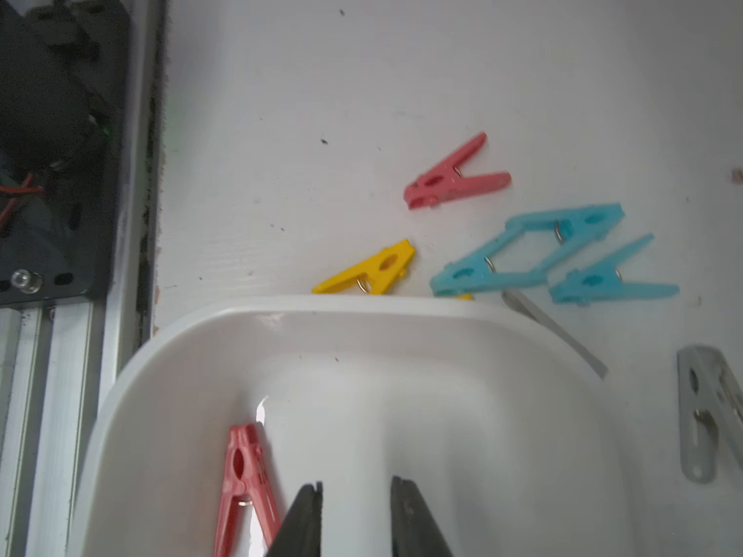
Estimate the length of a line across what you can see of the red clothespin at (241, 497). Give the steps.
Real size ~ 2.4 cm
Edge pixels: (221, 495), (275, 502)
Size in pixels = sqrt((275 - 221)**2 + (502 - 495)**2) = 54 px
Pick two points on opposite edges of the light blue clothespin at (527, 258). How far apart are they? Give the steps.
Real size ~ 3.5 cm
Edge pixels: (521, 215), (532, 285)
Size in pixels = sqrt((532 - 521)**2 + (285 - 215)**2) = 71 px
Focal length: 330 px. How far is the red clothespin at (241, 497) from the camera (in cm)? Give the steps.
Depth = focal length * real size / size in pixels = 330 * 2.4 / 54 = 14.7 cm
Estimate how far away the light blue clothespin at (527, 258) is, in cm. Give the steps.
Depth = focal length * real size / size in pixels = 330 * 3.5 / 71 = 16.3 cm
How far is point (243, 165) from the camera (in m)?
0.198
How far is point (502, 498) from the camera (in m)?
0.142
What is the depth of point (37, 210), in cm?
18.0
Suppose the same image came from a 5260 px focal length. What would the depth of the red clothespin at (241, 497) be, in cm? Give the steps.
Depth = focal length * real size / size in pixels = 5260 * 2.4 / 54 = 233.8 cm
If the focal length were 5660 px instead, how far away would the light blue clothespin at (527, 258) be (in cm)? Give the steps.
Depth = focal length * real size / size in pixels = 5660 * 3.5 / 71 = 279.0 cm
